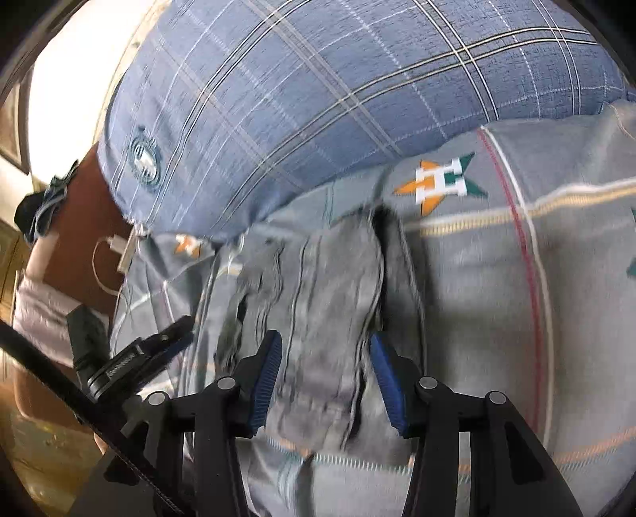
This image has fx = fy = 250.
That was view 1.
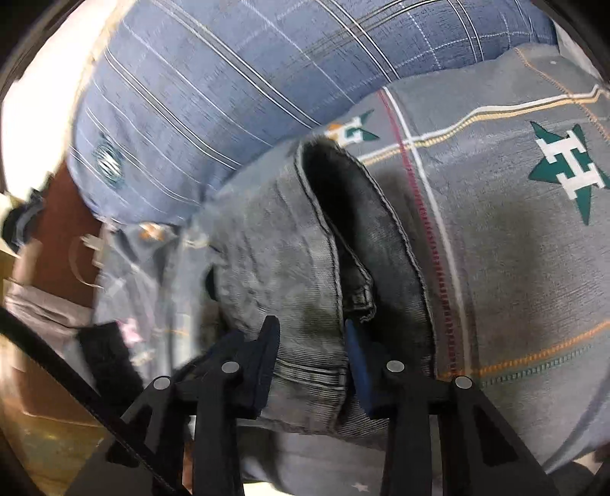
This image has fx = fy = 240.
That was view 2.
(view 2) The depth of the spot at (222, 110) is 300 mm.
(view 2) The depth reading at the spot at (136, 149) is 352 mm.
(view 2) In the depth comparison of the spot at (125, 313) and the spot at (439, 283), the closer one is the spot at (439, 283).
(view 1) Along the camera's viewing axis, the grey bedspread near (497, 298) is 147 mm out.
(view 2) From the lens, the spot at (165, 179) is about 410 mm away.
